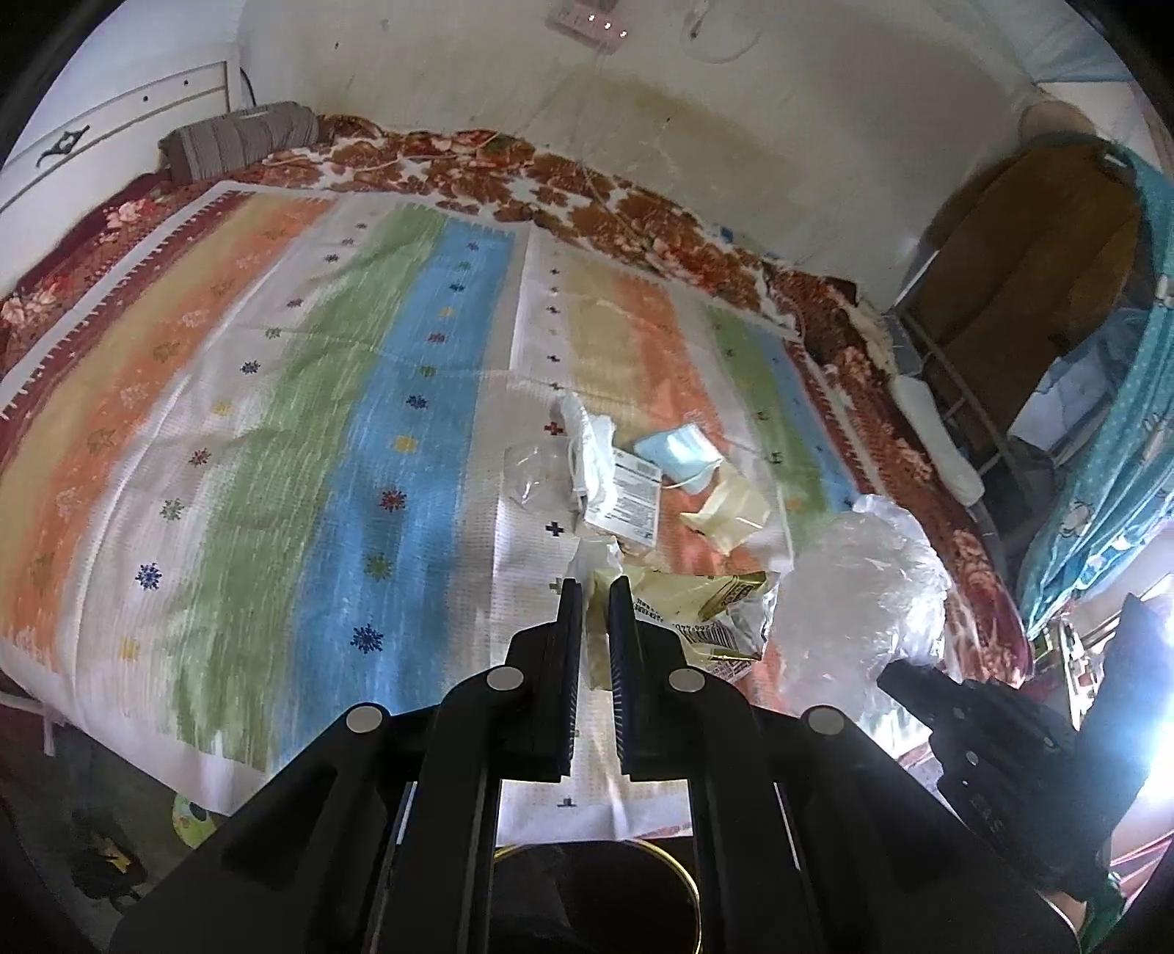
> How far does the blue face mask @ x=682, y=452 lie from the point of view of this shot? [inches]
17.3 in
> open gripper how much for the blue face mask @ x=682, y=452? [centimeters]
5.7 cm
